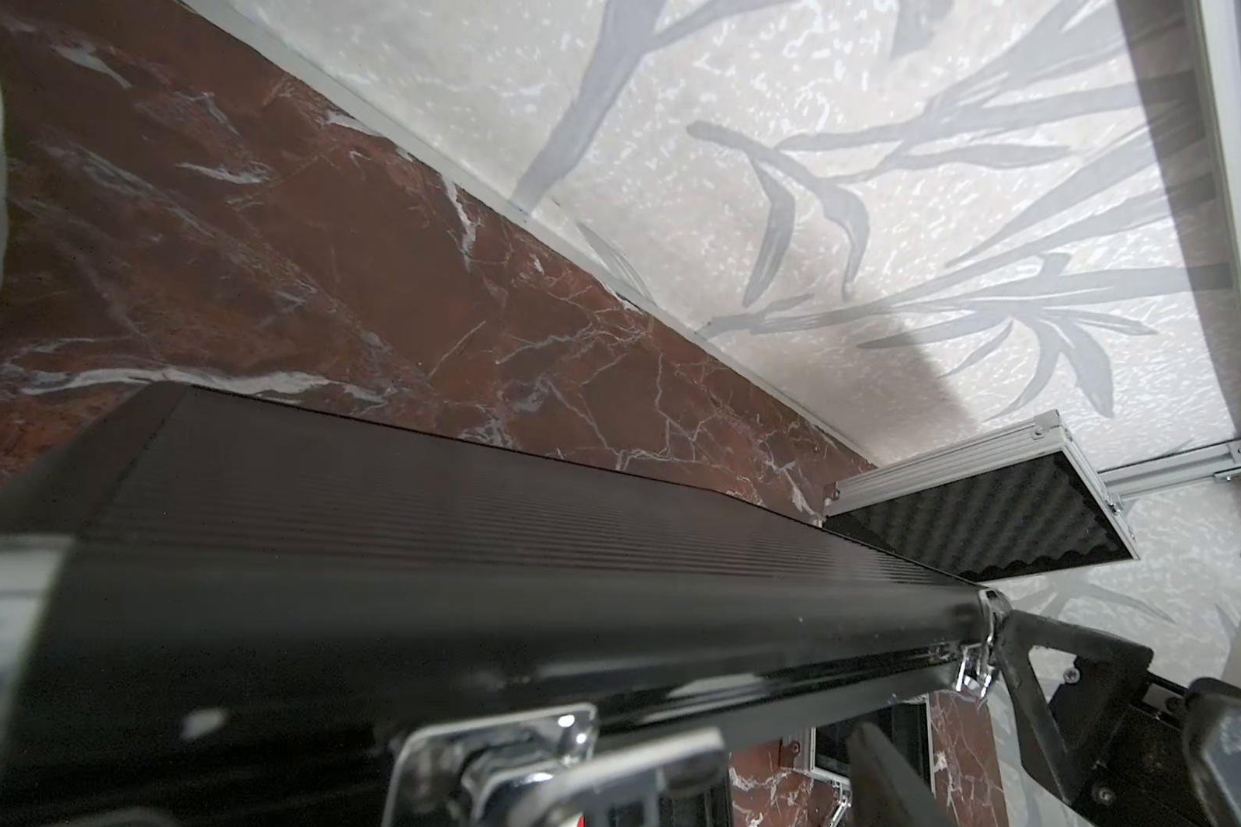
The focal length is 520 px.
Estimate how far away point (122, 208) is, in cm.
23.5
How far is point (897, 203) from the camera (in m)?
0.409
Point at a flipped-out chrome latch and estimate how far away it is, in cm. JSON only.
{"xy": [492, 780], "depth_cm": 6.7}
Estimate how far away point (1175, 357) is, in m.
0.549
